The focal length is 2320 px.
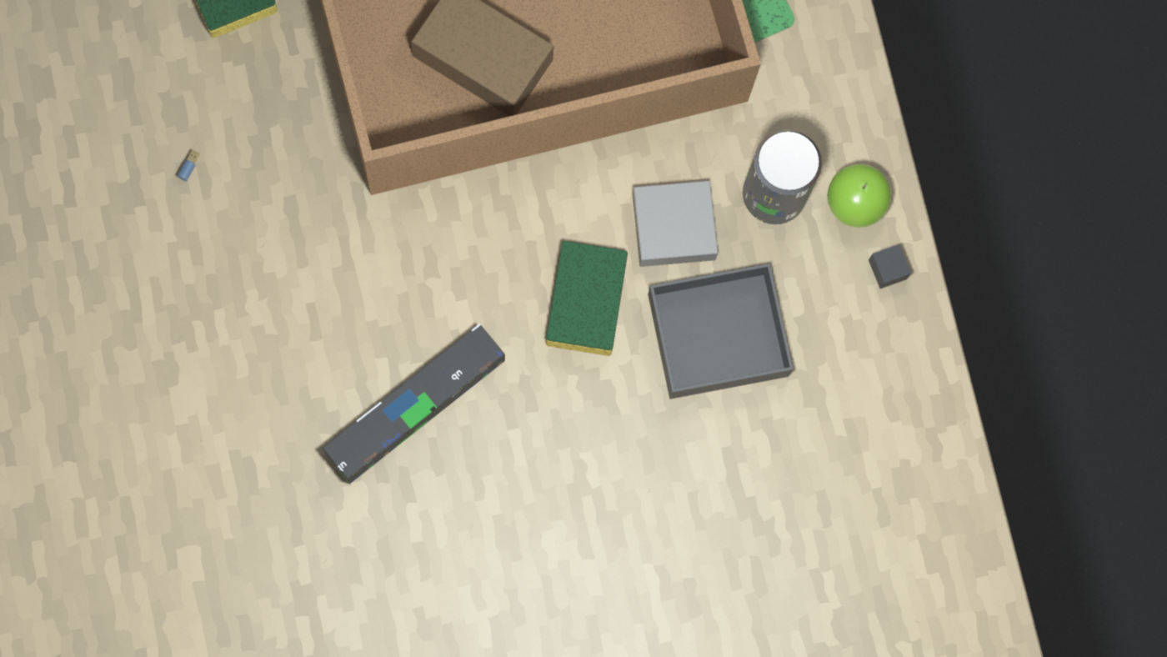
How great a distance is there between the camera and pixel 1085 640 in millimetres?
2938

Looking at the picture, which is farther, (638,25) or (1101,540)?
(1101,540)

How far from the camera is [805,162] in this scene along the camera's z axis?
2.254 m

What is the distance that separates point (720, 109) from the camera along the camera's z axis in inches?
94.11

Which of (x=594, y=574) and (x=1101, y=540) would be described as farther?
(x=1101, y=540)

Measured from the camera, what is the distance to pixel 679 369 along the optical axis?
7.636 feet

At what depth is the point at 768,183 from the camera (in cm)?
224.9

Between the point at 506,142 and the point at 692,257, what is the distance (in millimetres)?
219

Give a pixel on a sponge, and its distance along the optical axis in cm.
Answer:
(587, 298), 230.8 cm

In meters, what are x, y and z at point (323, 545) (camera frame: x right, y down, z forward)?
(-0.256, 0.214, 2.280)

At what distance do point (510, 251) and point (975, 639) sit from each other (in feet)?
1.981

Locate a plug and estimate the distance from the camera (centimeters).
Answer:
(188, 166), 234.5 centimeters

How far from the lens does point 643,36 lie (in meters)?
2.401

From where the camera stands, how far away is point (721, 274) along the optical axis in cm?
231.3

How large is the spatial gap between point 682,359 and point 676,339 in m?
0.021

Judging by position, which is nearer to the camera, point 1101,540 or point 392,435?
point 392,435

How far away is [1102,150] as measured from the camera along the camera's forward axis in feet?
10.095

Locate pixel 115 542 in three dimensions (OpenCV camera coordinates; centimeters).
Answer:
(-45.9, 21.0, 227.3)

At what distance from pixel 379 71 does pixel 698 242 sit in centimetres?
37.4
